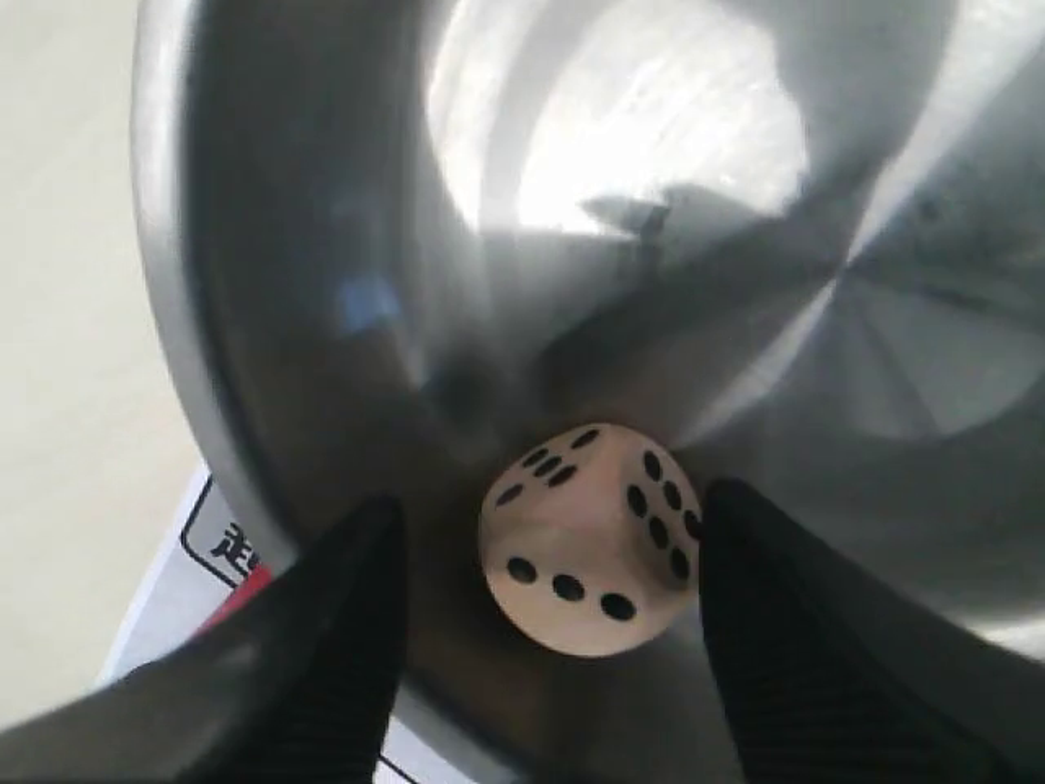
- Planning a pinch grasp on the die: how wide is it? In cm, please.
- Approximately 3.8 centimetres.
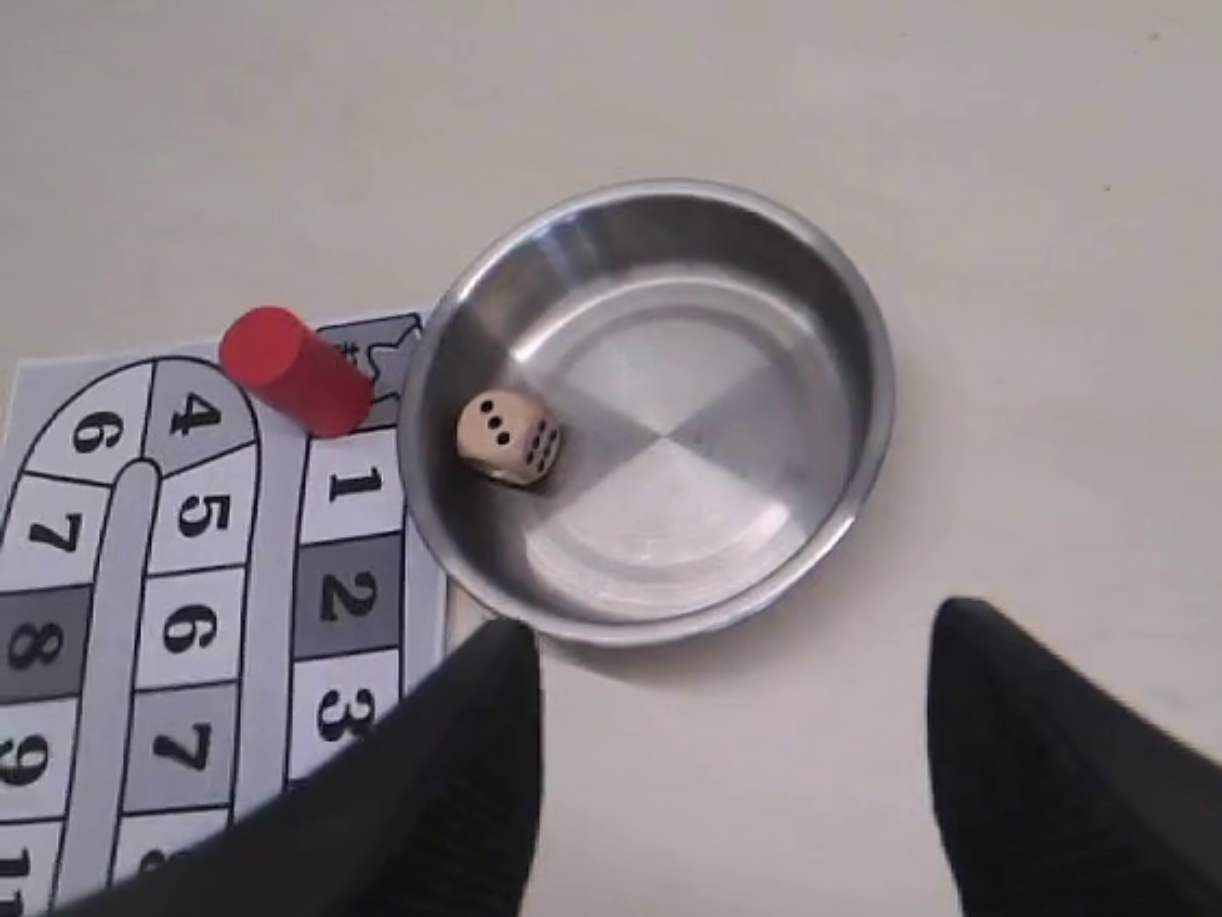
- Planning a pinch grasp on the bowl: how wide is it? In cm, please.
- Approximately 17.5 centimetres.
